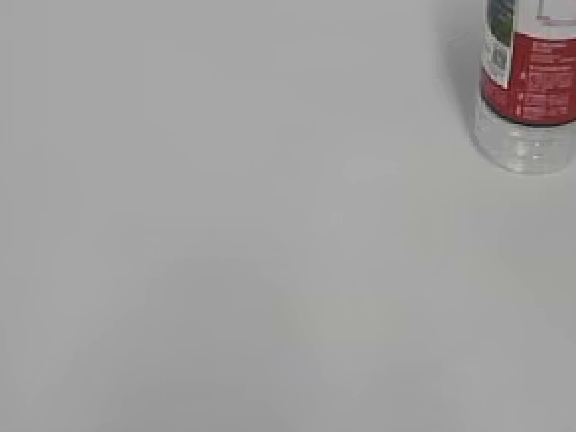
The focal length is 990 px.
**Question:** Could you estimate how far pixel x=516, y=102 is from the camera in centimetres? No need to be exact.
**Answer:** around 47 cm

**Question:** Please tell me the depth of pixel x=185, y=248 as seen from the camera. Give it in centimetres. No need to be exact.
**Answer:** around 47 cm

**Question:** Who is nearer to the camera, pixel x=435, y=132 or pixel x=550, y=343?
**Answer:** pixel x=550, y=343

**Question:** What is the Euclidean distance between pixel x=199, y=11 and pixel x=49, y=270 in centimetres? No need to be exact.
**Answer:** around 22 cm

**Question:** What's the depth to pixel x=199, y=11 in centimetres? No need to be exact.
**Answer:** around 62 cm

**Question:** At what distance from the camera does pixel x=222, y=337 appear in centimetres? No need to be exact.
**Answer:** around 43 cm

